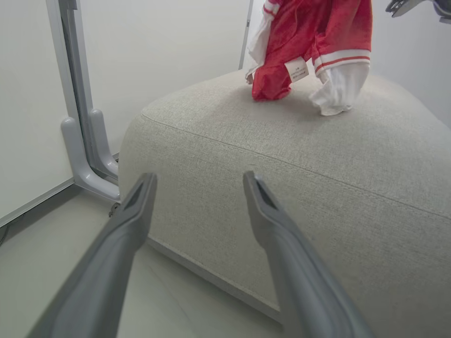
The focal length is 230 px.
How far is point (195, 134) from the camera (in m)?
0.320
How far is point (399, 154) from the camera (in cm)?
26.7
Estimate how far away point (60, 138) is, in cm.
54.2
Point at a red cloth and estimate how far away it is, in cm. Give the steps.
Position in the image: (320, 32)
Edge pixels: (266, 50), (370, 50)
Span in pixels = 370 − 266 = 104 px
True span ≈ 12.8 cm
Depth = focal length × true span / span in pixels = 230 × 12.8 / 104 = 28.3 cm
